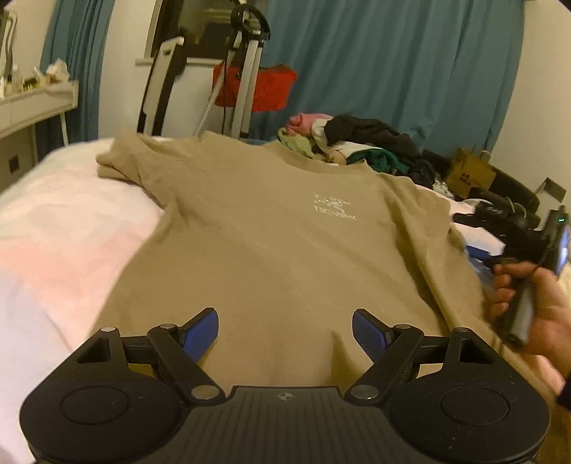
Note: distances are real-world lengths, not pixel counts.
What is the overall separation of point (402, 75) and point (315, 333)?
158.6 cm

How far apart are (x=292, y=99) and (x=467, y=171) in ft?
3.592

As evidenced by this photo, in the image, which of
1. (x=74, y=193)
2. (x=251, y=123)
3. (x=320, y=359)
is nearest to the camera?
(x=320, y=359)

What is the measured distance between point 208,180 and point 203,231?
0.097 m

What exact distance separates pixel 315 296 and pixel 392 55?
1.540 meters

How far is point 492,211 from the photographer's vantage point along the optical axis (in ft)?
0.910

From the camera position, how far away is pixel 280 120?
52.96 inches

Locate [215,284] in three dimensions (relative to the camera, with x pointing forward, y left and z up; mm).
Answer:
(202, 54, -40)

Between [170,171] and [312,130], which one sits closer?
[170,171]

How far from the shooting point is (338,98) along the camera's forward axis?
1.330 m

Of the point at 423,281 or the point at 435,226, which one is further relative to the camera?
the point at 435,226

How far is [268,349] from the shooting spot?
16.5cm

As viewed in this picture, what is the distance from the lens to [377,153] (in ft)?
3.445

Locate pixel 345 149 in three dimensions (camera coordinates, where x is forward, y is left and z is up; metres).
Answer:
(1.066, -0.244, 0.344)

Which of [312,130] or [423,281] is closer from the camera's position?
[423,281]

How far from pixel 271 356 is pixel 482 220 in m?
0.314

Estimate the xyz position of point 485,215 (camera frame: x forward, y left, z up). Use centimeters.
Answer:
(28.4, -26.0, 2.6)

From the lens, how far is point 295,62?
1.200 metres

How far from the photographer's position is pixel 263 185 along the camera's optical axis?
359 mm

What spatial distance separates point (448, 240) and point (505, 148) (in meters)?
1.793

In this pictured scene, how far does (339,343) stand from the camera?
7.05 inches

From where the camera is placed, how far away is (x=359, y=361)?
16.8 centimetres

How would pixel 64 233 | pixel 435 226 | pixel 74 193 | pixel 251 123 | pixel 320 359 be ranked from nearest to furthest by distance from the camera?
pixel 320 359 → pixel 64 233 → pixel 74 193 → pixel 435 226 → pixel 251 123
